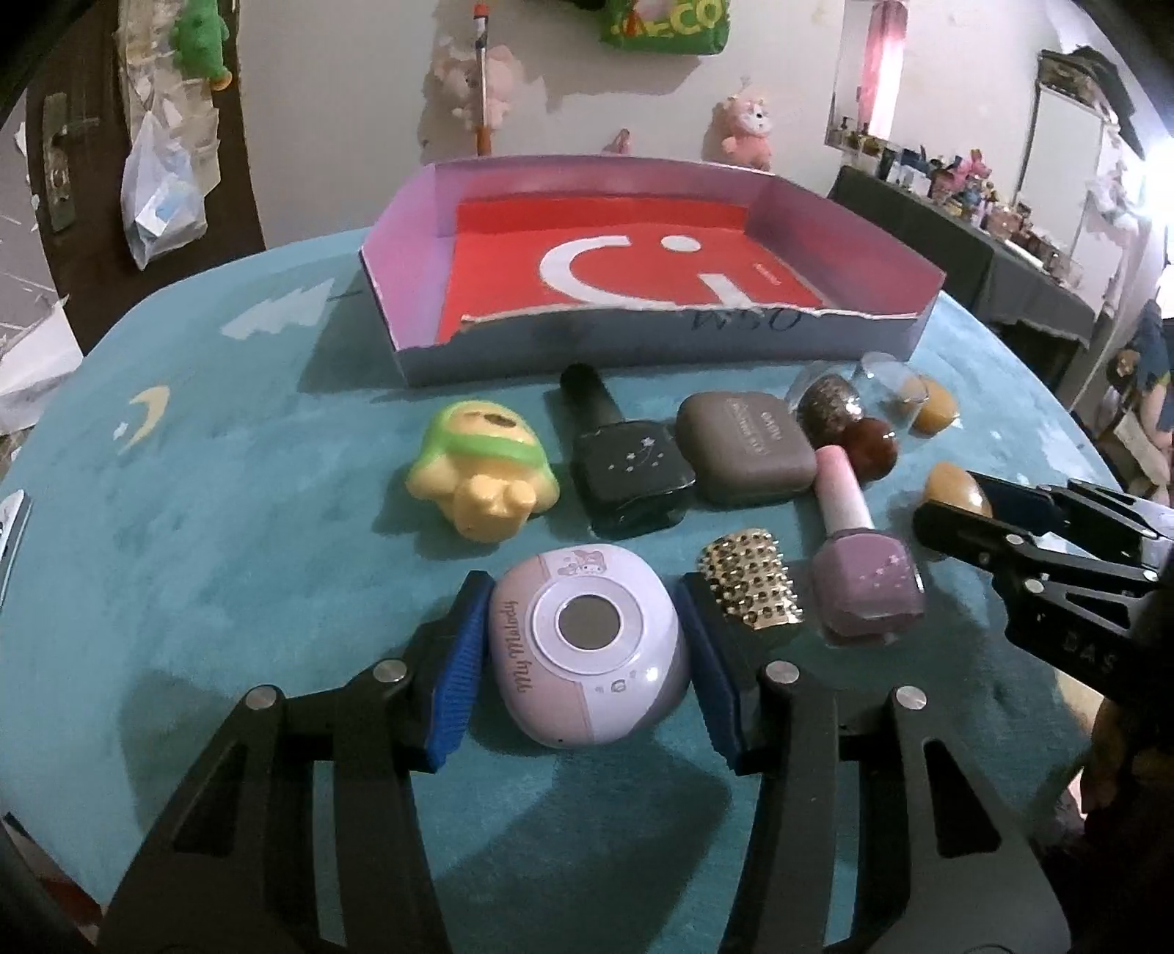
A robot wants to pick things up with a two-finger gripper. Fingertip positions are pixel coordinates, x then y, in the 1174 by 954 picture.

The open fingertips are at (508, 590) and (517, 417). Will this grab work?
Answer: Yes

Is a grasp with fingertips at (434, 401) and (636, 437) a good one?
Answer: No

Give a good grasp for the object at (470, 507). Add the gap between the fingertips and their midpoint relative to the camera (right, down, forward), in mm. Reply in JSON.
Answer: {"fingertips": [[388, 462], [612, 521]], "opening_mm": 82, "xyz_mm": [-30, 7, 146]}

